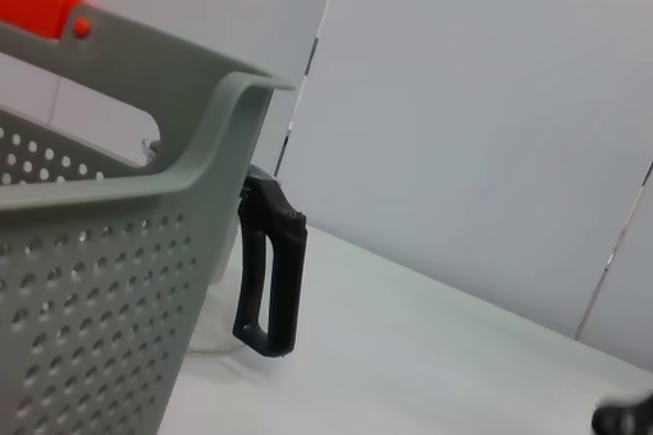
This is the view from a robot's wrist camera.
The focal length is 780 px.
**Please report the distance between the lens and the black handle at column 269, row 216.
1: 47.0 cm 2: 21.6 cm**
1

**Check the length of the black handle at column 269, row 216.
1: 21.0 cm 2: 11.0 cm 3: 76.4 cm 4: 40.1 cm**
2

